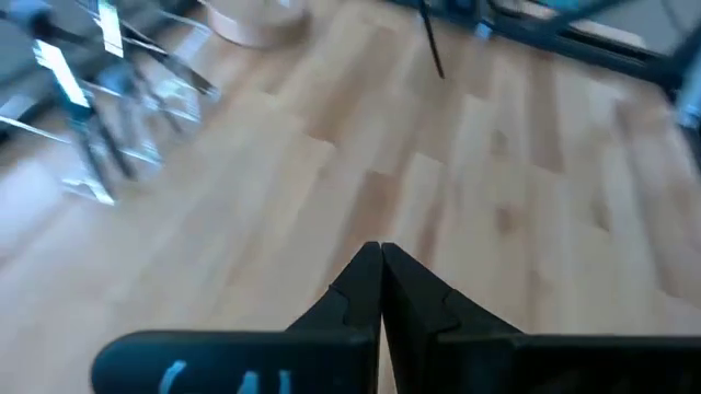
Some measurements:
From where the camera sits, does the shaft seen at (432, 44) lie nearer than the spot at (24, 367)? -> no
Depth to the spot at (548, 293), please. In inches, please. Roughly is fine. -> 13 in
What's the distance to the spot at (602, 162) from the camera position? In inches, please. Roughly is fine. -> 18 in
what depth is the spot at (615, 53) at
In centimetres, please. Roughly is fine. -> 61 cm
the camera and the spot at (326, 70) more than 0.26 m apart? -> yes
